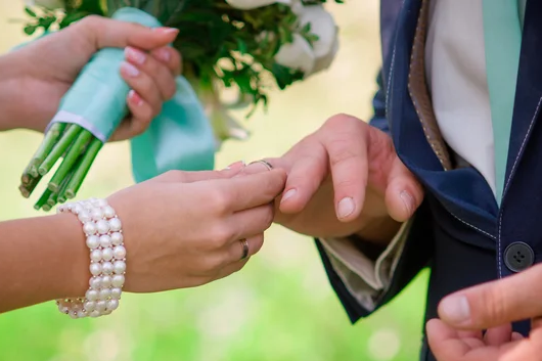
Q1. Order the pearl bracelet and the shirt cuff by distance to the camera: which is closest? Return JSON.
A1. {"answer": "pearl bracelet"}

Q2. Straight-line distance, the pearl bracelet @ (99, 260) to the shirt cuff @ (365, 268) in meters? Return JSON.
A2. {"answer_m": 0.207}

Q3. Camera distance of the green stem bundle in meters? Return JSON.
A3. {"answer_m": 0.757}

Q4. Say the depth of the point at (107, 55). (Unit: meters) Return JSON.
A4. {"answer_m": 0.805}

